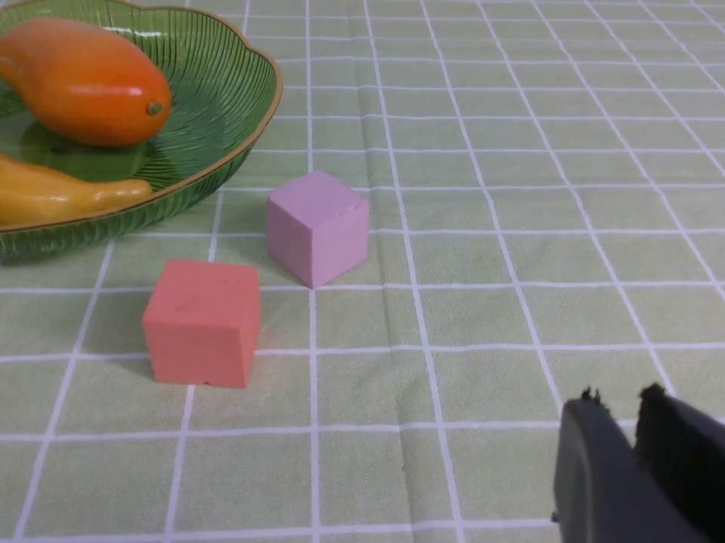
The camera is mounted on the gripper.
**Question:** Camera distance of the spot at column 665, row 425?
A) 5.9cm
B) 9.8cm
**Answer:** B)

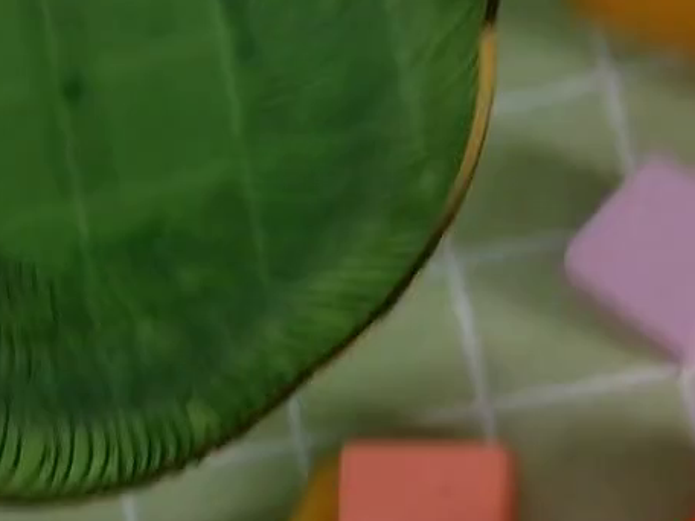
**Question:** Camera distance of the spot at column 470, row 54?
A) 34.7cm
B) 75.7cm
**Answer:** A)

